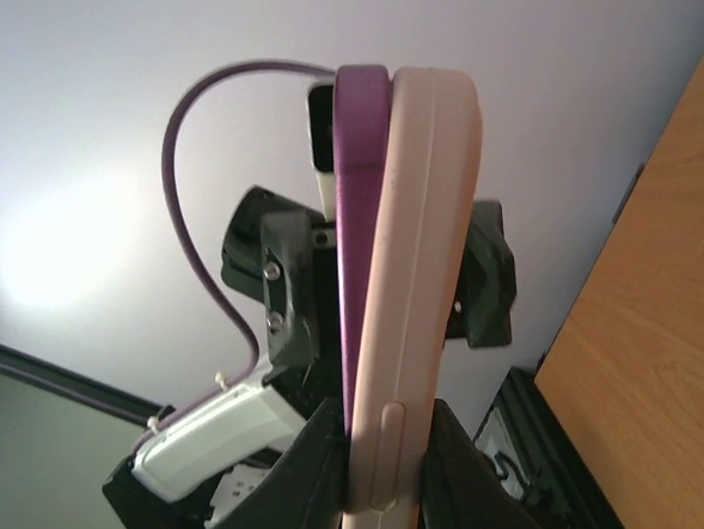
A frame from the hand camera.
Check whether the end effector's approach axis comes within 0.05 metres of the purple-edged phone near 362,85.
No.

